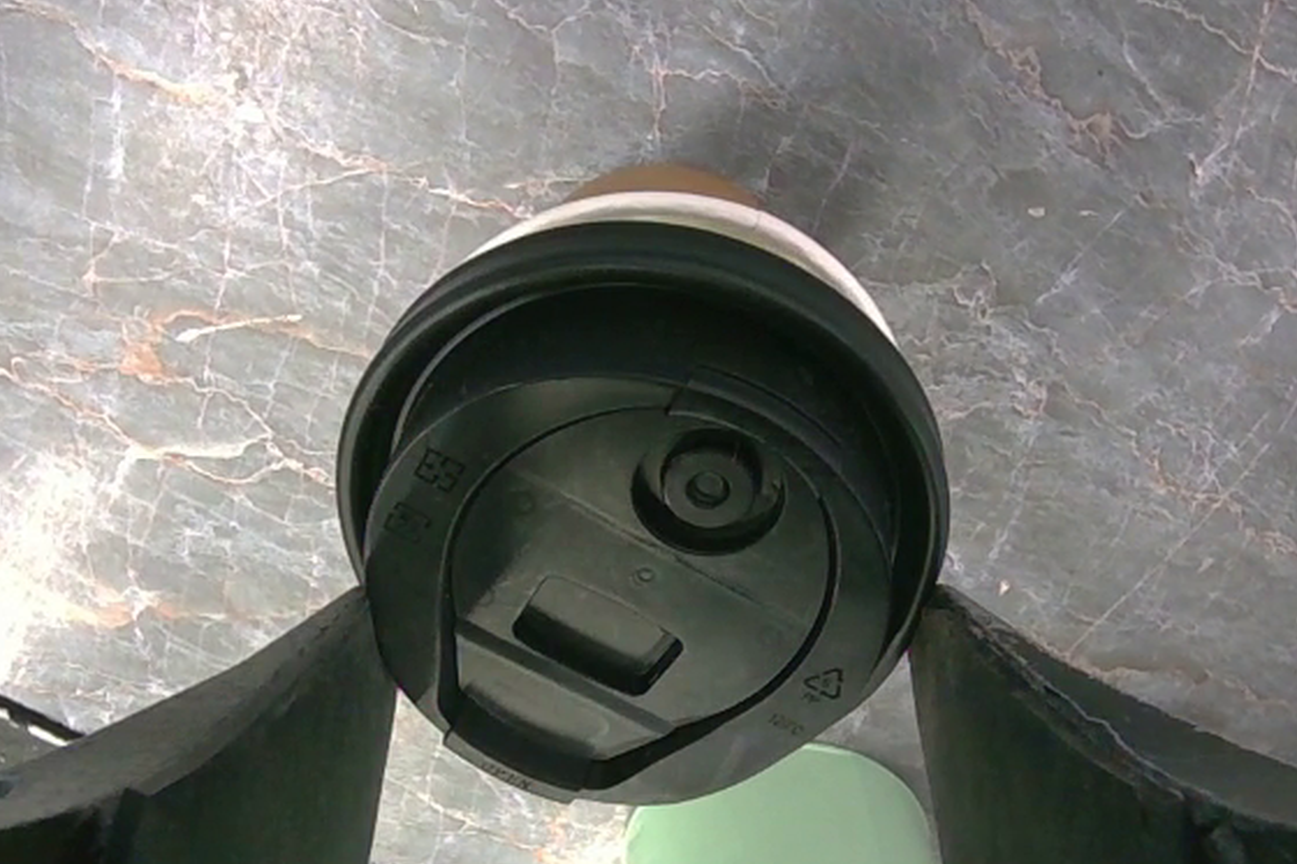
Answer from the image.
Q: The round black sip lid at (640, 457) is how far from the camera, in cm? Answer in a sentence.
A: Looking through the camera, the round black sip lid at (640, 457) is about 12.1 cm away.
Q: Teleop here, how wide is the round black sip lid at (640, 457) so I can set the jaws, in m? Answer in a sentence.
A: The round black sip lid at (640, 457) is approximately 0.077 m in width.
